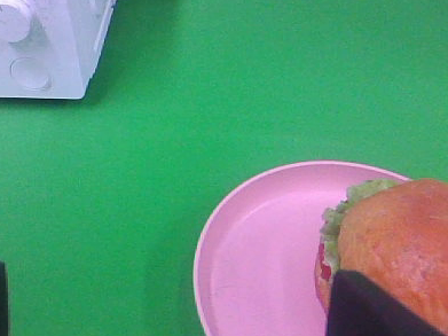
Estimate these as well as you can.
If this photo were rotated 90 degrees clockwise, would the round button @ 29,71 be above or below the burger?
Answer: above
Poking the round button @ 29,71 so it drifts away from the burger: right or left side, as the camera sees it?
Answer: right
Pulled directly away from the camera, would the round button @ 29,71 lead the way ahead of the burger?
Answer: yes
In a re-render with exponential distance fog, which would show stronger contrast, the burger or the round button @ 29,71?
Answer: the burger
